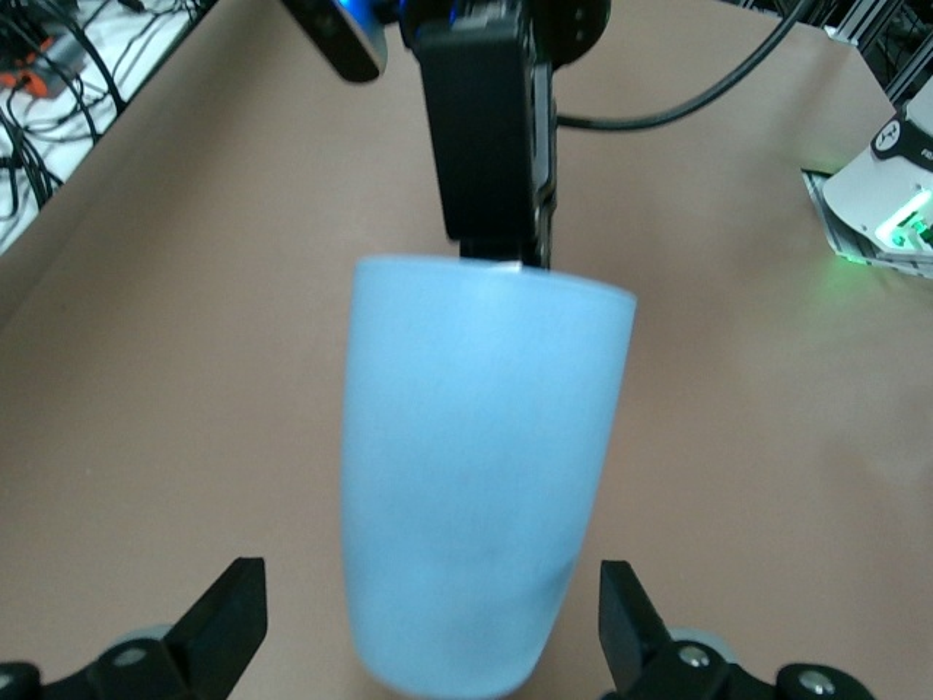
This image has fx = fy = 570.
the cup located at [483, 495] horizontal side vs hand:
Right
